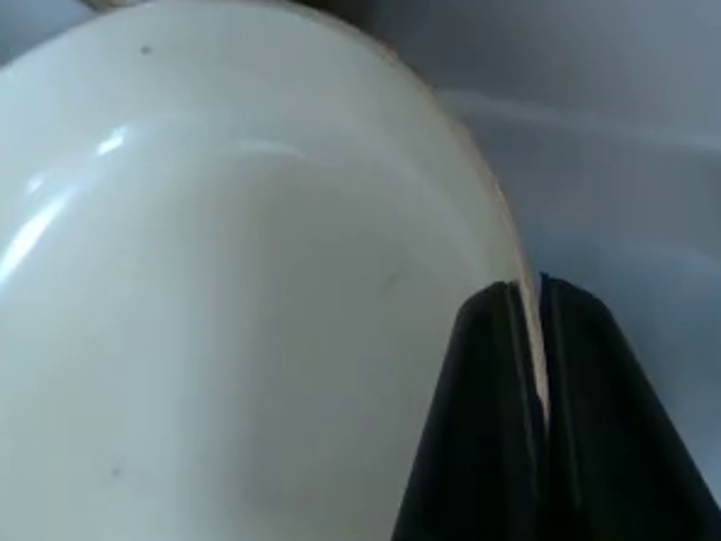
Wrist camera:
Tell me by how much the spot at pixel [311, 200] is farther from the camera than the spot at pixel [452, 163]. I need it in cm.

3.2 centimeters, approximately.

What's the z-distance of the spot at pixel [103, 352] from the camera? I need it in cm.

It's 19.2 centimeters away.

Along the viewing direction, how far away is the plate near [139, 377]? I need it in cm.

Somewhere near 18.9 centimeters.

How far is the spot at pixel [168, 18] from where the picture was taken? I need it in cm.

Around 17.3 centimeters.

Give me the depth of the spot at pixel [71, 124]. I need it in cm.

I'd say 18.8 centimeters.

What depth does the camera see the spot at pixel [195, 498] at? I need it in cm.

Around 17.8 centimeters.

